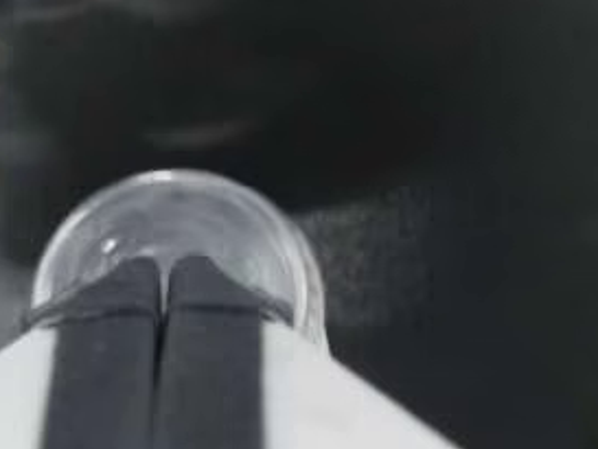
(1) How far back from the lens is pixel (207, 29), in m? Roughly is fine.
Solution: It's about 0.27 metres away.
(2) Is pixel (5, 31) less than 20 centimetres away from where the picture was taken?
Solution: no
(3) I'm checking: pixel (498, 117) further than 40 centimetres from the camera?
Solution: no
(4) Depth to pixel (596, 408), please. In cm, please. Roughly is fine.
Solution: 24 centimetres or so.
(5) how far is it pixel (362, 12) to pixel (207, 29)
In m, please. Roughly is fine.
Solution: About 0.03 metres, straight-line.
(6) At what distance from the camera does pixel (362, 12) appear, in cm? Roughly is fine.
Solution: That's 27 centimetres.
